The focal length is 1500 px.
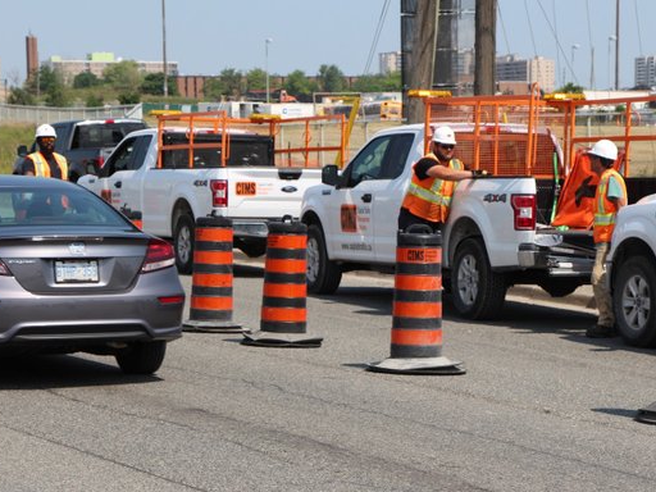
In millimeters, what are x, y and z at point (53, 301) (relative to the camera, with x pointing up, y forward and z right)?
(-371, 9955, -1831)

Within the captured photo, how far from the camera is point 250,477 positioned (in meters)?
7.42

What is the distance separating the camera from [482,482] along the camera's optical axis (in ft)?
24.2

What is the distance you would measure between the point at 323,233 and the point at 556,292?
126 inches

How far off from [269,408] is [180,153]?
13.0 m

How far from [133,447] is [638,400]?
3.82 meters

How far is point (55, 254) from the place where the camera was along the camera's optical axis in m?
10.0

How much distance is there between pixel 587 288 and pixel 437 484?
11.4 metres

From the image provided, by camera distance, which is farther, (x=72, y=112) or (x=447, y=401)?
(x=72, y=112)

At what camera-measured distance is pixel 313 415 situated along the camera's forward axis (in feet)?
30.5

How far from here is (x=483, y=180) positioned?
15154 millimetres

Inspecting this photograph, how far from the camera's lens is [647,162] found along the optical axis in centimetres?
3259

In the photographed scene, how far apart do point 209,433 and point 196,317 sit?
17.4ft

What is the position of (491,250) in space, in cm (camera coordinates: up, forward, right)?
(-4, 1494, 163)

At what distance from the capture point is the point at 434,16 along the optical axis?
21.5 m

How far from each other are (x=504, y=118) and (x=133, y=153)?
7717mm

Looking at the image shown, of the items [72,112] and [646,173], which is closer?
[646,173]

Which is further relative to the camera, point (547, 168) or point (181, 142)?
point (181, 142)

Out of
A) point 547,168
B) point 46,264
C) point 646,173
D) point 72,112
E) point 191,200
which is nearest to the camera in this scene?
point 46,264

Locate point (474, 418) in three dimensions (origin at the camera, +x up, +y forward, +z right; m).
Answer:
(-1.08, 9.34, 0.92)

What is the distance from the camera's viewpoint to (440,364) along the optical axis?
36.9 ft

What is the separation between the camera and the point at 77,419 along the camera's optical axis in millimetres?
9081

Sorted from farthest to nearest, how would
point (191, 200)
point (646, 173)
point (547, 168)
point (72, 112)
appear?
point (72, 112), point (646, 173), point (191, 200), point (547, 168)
